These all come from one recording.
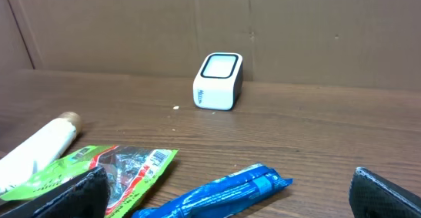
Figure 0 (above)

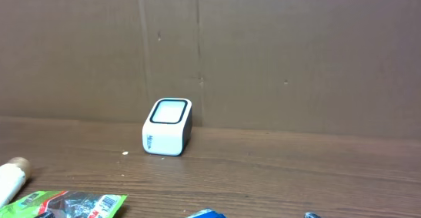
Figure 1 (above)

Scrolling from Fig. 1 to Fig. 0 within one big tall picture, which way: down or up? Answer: down
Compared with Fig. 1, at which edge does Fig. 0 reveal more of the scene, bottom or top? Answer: bottom
